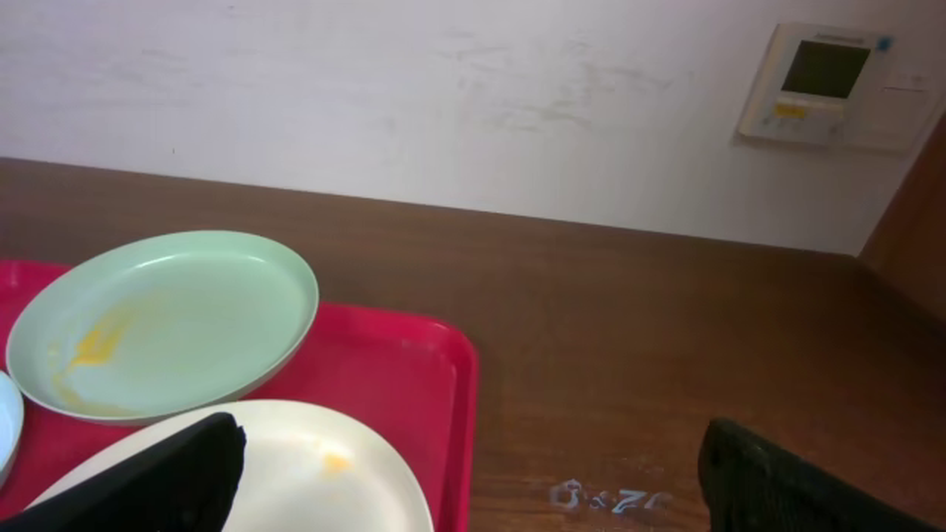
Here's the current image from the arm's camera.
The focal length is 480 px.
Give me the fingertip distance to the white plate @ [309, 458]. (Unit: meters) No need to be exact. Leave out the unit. 0.21
